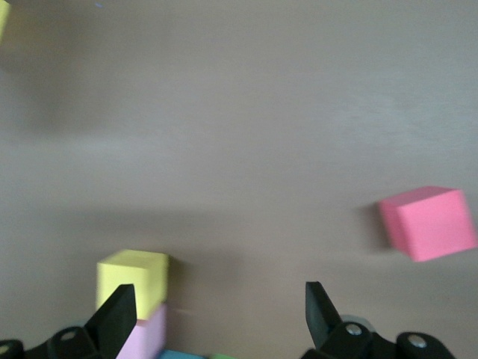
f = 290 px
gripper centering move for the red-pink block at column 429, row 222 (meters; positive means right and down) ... 0.202, -0.003
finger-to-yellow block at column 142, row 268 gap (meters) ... 0.203
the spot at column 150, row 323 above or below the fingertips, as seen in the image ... below
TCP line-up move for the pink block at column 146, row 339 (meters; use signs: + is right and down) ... -0.100, 0.149
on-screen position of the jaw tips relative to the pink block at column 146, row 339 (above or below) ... above
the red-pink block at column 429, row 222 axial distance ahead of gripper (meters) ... 0.124
